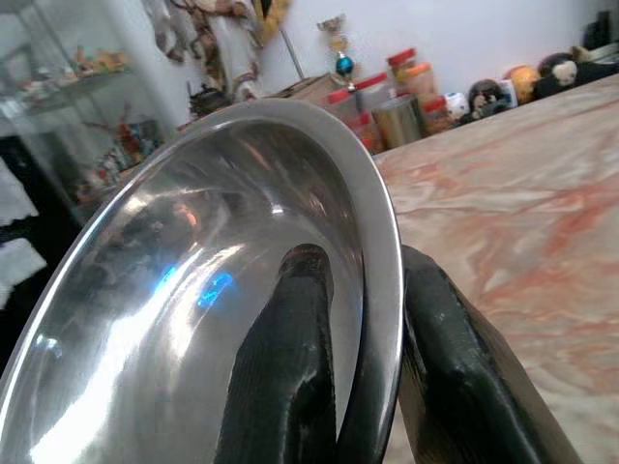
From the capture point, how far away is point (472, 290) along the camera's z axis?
0.31m

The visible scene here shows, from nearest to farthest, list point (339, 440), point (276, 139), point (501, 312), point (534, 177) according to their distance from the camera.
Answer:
point (339, 440) → point (276, 139) → point (501, 312) → point (534, 177)

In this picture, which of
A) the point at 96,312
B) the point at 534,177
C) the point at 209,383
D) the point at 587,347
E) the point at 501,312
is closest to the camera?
the point at 209,383

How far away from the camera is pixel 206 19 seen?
47.70 inches

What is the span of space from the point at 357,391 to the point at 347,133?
64mm

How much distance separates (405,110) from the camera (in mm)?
1138

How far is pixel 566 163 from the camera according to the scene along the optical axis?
16.88 inches

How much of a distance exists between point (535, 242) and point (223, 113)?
0.30 meters

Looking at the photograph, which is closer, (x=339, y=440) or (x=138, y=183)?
(x=339, y=440)

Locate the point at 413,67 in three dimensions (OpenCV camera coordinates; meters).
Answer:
(0.361, -0.557, 1.325)

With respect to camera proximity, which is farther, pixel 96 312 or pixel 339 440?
pixel 96 312

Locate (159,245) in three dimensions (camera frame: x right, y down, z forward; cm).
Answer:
(-7.1, 0.7, 18.4)

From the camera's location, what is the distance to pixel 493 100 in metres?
1.26

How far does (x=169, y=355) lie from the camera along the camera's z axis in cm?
17.3

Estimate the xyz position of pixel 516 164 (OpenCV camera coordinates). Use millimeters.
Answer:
(259, -80, 479)

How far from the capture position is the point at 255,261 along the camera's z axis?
0.537 feet

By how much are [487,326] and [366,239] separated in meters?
0.03

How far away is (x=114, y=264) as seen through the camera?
0.18m

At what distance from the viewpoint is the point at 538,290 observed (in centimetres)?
27.9

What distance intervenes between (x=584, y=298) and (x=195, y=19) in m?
1.30

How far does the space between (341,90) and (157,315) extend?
1.08 meters

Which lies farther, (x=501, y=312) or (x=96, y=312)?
(x=501, y=312)

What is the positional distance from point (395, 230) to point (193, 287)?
0.13 m
